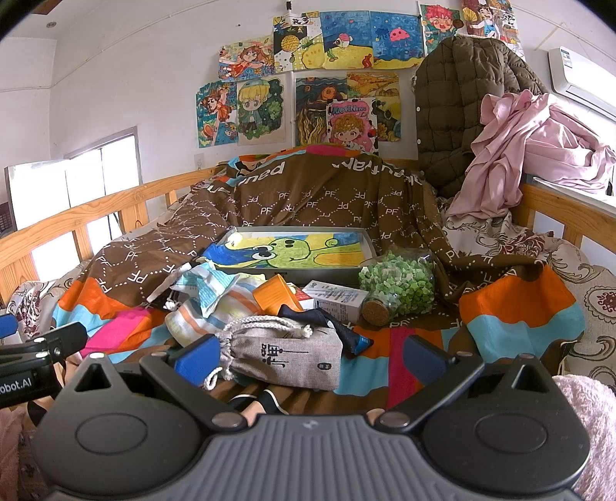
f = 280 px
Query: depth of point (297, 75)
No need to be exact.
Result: 4 feet
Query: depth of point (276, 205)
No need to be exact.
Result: 3 feet
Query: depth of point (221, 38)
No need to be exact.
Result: 4 feet
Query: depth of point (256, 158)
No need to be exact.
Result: 4 feet
